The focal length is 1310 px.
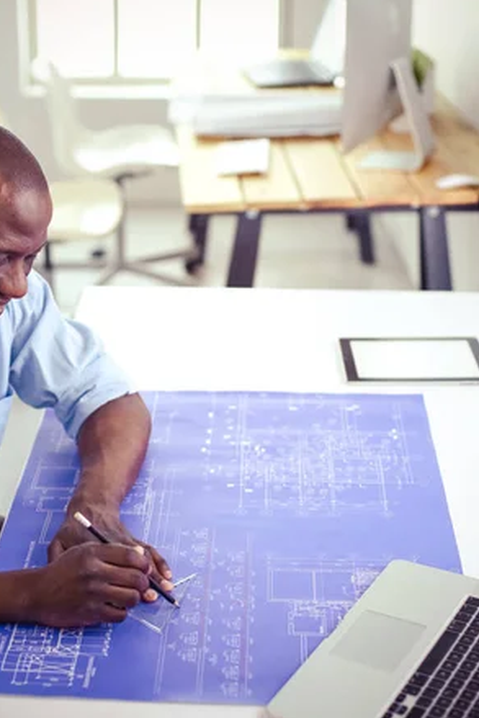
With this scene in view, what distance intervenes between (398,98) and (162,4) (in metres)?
1.09

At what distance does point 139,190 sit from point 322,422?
359cm

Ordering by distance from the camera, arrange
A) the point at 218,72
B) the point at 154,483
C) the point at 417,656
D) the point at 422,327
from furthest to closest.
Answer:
1. the point at 218,72
2. the point at 422,327
3. the point at 154,483
4. the point at 417,656

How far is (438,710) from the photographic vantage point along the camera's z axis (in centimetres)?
132

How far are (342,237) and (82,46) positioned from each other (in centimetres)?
126

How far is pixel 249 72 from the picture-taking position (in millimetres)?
4171

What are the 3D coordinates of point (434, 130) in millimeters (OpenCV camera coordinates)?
(568, -668, 3815)

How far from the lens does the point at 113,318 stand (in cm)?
235

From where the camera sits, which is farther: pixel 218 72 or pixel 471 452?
pixel 218 72

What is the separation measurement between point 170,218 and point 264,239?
0.45 metres

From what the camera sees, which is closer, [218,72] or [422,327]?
[422,327]

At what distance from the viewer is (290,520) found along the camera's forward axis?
1.68 meters

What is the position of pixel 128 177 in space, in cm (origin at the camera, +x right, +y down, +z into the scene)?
(-37, -61, 439)

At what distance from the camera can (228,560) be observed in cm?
159

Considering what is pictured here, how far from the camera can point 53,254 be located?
5.02 meters

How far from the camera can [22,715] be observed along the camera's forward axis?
1.32m

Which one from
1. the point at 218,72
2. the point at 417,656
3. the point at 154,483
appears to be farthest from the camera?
the point at 218,72

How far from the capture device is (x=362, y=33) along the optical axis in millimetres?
3226

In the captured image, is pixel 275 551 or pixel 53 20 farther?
pixel 53 20

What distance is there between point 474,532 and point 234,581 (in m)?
0.33

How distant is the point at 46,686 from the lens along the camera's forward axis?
1.36m

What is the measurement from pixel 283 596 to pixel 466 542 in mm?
269

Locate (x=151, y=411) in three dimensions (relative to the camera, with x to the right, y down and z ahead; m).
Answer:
(-0.13, 0.08, 1.99)
